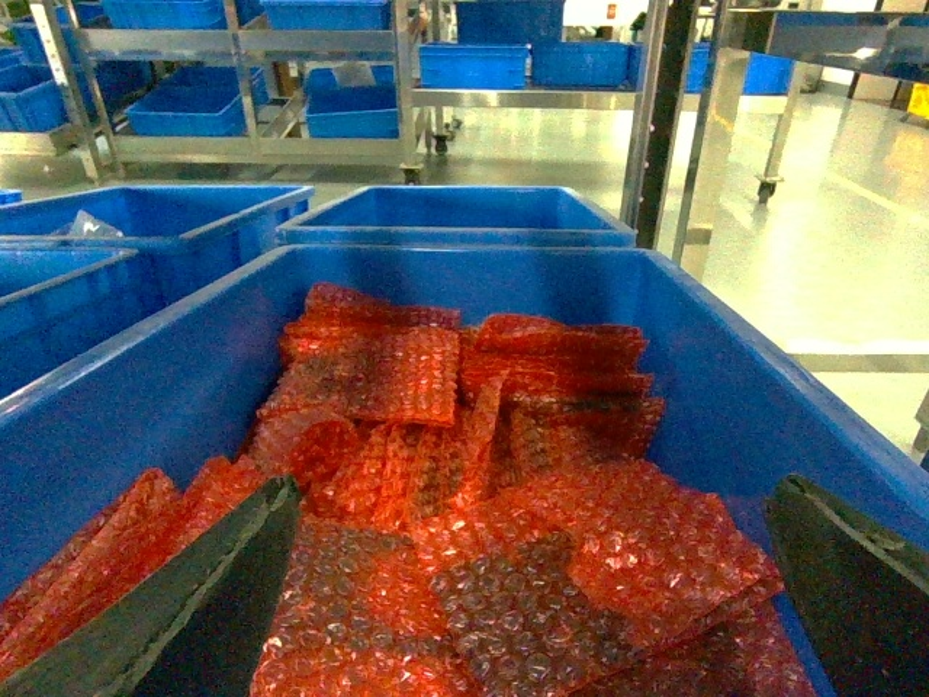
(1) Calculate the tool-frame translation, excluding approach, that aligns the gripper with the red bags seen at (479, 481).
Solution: left by 0.8 cm, down by 14.4 cm
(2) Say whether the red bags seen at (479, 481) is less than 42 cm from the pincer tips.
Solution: yes
